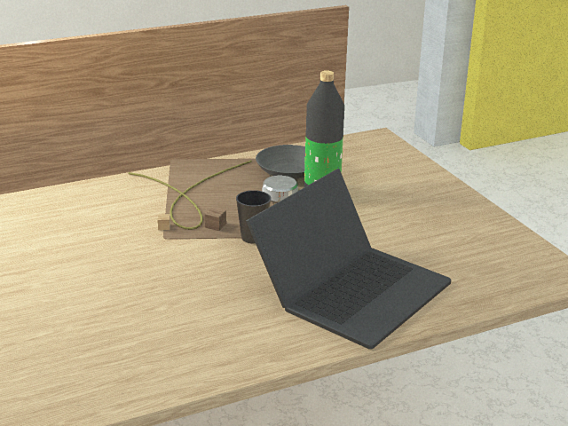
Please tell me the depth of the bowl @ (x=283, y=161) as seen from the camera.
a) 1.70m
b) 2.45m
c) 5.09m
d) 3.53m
b
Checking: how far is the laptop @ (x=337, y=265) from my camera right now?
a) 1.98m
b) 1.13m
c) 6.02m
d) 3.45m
a
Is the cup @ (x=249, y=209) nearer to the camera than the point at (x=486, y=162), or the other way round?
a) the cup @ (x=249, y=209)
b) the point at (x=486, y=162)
a
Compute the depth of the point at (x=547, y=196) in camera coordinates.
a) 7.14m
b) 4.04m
b
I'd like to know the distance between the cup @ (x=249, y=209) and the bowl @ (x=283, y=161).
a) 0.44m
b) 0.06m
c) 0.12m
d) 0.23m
a
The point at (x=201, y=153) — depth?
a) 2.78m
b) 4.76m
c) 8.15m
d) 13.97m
a
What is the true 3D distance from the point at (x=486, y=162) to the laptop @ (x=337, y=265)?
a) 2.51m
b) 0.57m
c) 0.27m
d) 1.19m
a
